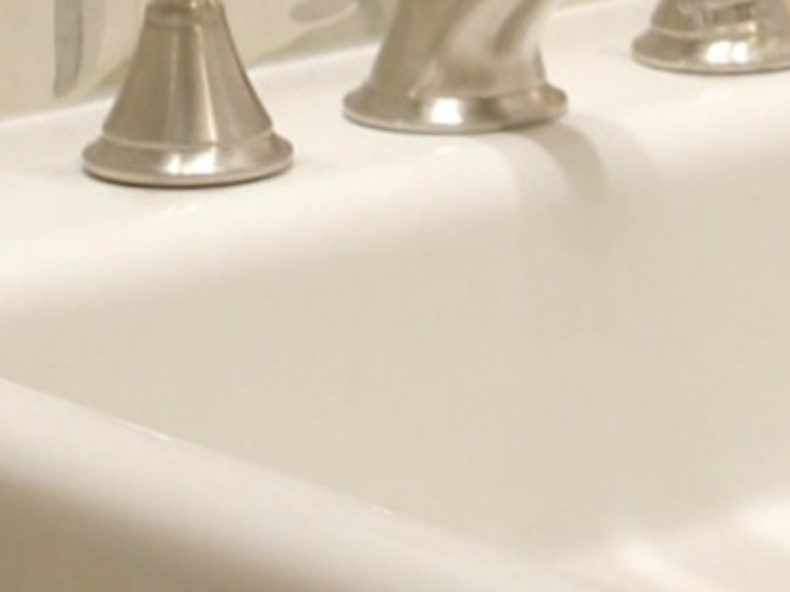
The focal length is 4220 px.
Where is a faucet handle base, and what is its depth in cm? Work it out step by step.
Location: (188, 163)
Edge pixels: (85, 165), (291, 159)
Size in pixels = √((291 − 85)² + (165 − 159)²) = 206 px
Real size ≈ 5.3 cm
Depth = focal length × real size / size in pixels = 4220 × 5.3 / 206 = 108.6 cm
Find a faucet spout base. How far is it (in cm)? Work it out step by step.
Location: (453, 110)
Edge pixels: (346, 112), (565, 108)
Size in pixels = √((565 − 346)² + (112 − 108)²) = 219 px
Real size ≈ 5.8 cm
Depth = focal length × real size / size in pixels = 4220 × 5.8 / 219 = 111.8 cm
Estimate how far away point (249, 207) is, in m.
1.061
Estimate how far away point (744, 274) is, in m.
1.157
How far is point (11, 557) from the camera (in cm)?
89.7
